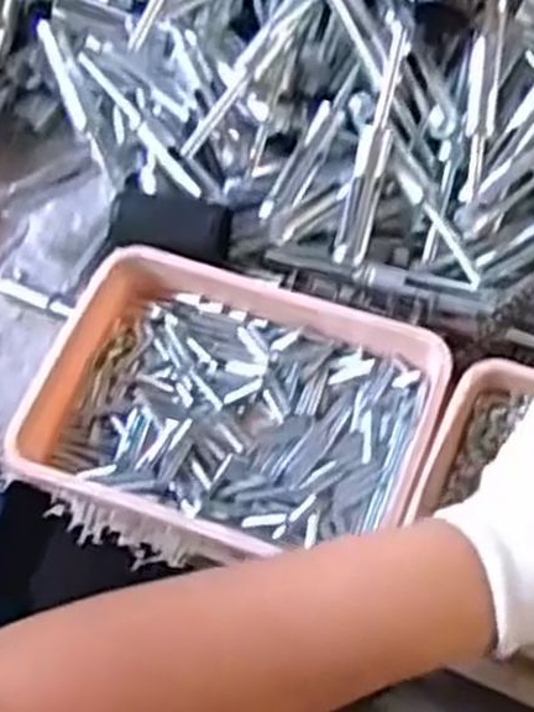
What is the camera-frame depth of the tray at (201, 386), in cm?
51.3
